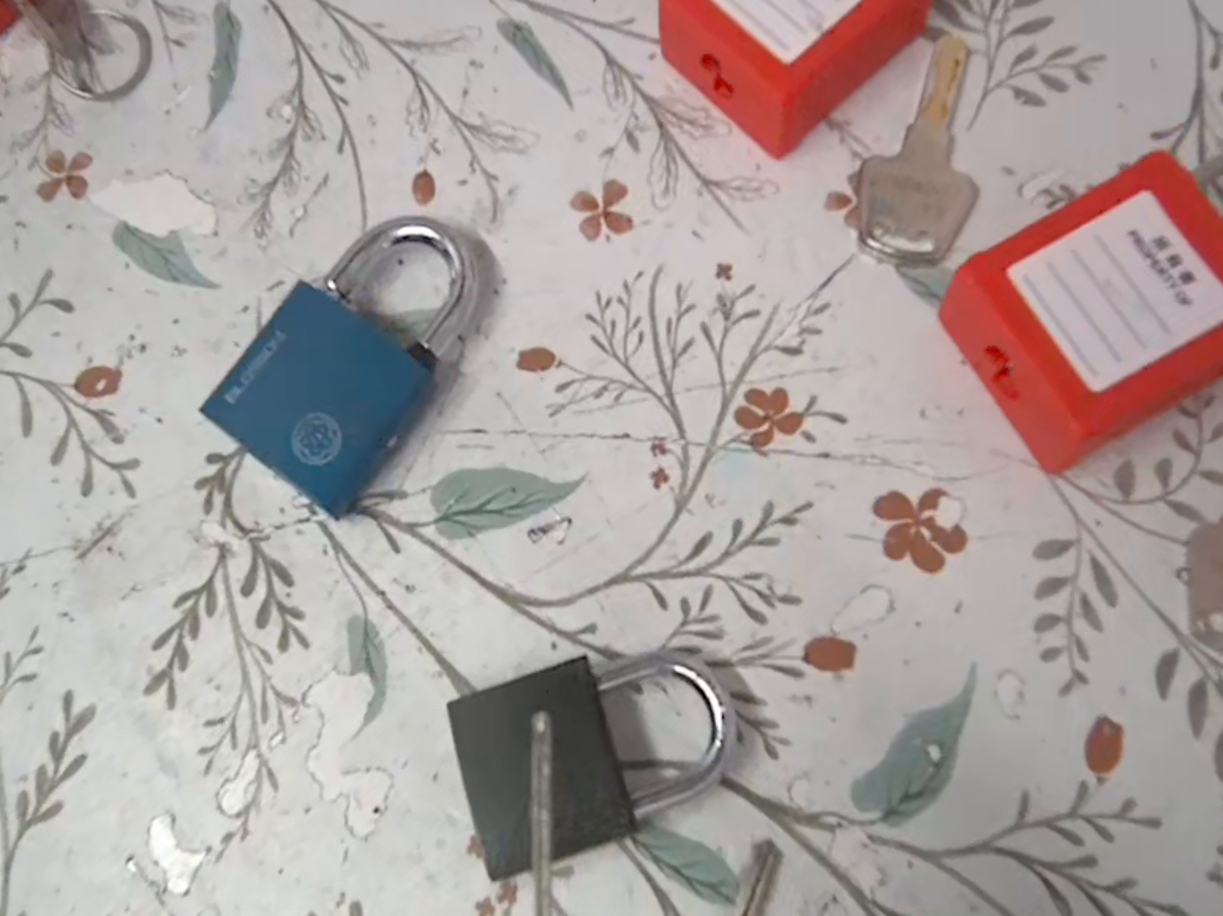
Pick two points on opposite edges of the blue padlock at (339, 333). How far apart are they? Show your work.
Real size: about 3.7 cm
Edge pixels: (287, 293), (426, 399)
Size in pixels = sqrt((426 - 287)^2 + (399 - 293)^2) = 175 px
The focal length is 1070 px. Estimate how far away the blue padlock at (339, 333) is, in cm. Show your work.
Depth = focal length * real size / size in pixels = 1070 * 3.7 / 175 = 22.6 cm
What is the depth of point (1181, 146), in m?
0.221
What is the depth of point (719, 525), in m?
0.212
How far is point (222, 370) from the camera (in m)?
0.238
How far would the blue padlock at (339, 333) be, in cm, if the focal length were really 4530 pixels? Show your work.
Depth = focal length * real size / size in pixels = 4530 * 3.7 / 175 = 95.8 cm
